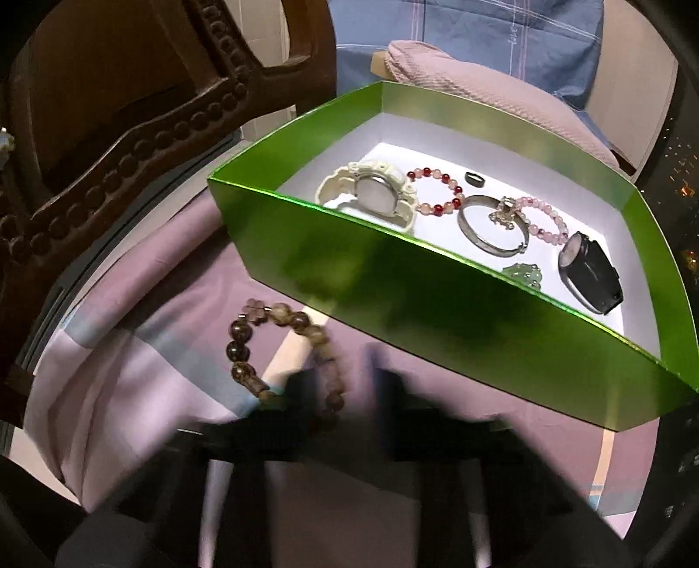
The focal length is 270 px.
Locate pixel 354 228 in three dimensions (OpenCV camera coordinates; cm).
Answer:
(0.3, -1.7, 8.0)

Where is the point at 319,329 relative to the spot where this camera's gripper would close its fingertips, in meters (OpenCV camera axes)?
(-0.014, -0.014, 0.004)

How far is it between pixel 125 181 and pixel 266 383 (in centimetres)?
13.5

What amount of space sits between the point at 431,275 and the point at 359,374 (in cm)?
6.6

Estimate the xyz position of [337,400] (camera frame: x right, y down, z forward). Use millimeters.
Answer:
(-4, 53, 114)

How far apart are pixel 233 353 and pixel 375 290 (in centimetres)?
7.8

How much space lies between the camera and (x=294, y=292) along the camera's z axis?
0.135 m

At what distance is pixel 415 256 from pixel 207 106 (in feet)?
0.522

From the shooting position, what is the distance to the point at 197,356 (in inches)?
4.95

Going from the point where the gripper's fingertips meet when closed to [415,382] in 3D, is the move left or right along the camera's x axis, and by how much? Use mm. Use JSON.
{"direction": "right", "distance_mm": 32}

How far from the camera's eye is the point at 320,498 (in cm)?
8.8

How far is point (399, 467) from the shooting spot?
0.317 ft

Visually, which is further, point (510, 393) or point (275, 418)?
point (510, 393)

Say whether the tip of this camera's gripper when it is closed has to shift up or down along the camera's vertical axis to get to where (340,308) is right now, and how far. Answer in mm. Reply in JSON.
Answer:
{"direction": "up", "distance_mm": 25}

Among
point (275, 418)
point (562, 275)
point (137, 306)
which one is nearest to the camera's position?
point (275, 418)

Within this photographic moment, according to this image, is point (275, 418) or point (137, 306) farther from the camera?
point (137, 306)

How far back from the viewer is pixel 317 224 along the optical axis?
86mm

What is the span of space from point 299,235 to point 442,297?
0.178 ft

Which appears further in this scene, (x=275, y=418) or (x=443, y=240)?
(x=443, y=240)

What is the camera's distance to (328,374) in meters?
0.120

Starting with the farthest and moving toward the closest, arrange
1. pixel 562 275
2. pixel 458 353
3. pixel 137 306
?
pixel 562 275, pixel 137 306, pixel 458 353

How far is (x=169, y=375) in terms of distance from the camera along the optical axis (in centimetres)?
11.8

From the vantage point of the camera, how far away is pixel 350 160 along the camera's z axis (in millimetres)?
216

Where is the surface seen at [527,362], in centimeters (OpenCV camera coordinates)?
(7.1, 3.0, 8.4)

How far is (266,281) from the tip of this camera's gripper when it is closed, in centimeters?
6.1

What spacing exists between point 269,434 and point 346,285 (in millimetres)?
63

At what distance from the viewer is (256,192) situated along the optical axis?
0.088 metres
